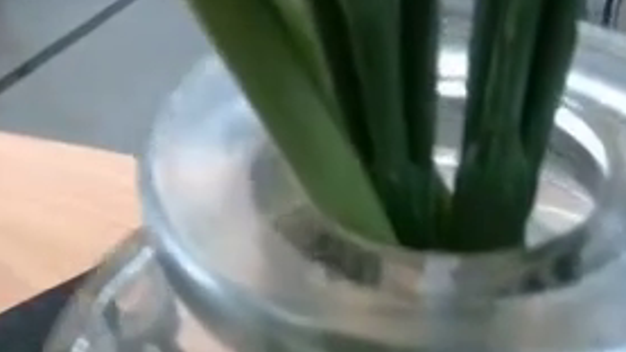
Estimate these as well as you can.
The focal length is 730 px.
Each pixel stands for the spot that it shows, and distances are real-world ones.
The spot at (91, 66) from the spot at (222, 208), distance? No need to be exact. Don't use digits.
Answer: Two hundred fifty-three centimetres
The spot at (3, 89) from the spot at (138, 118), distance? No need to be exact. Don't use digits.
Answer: Fifty-one centimetres
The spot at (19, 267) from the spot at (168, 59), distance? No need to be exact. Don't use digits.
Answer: Two hundred thirty-eight centimetres
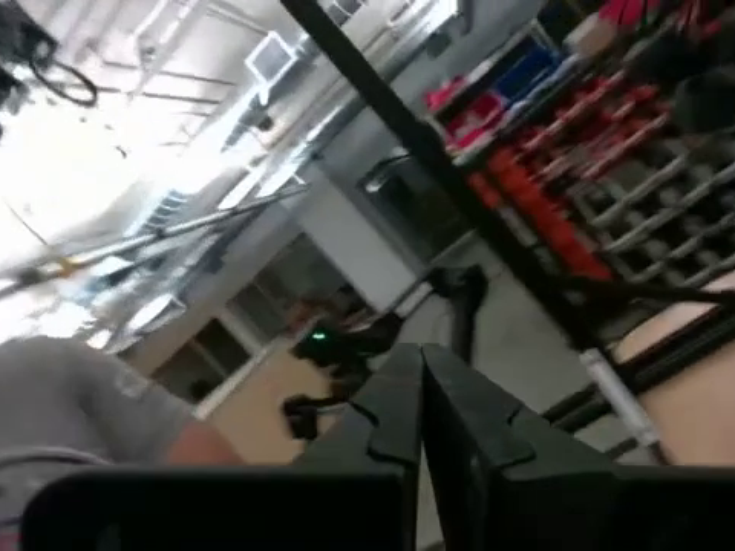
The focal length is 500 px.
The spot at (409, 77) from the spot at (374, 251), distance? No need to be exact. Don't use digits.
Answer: One hundred seventy-nine centimetres
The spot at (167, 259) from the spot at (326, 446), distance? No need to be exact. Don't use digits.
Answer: Five hundred fifty-six centimetres
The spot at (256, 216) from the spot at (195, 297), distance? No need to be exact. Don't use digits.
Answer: One hundred eight centimetres
